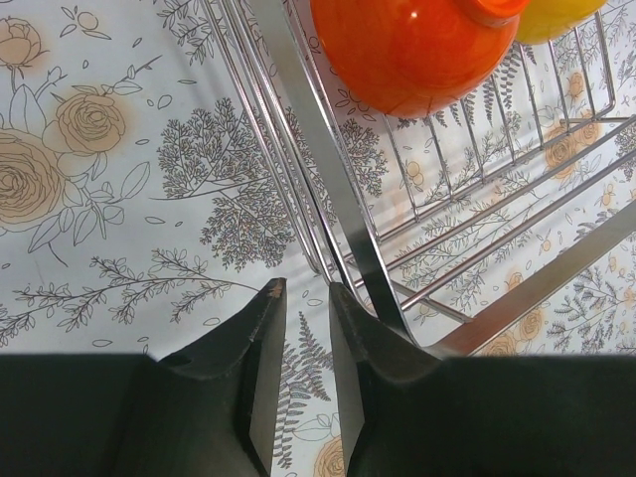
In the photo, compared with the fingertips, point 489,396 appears lower.
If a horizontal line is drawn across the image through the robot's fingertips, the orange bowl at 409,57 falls above it.
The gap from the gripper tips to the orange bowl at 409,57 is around 11 centimetres.
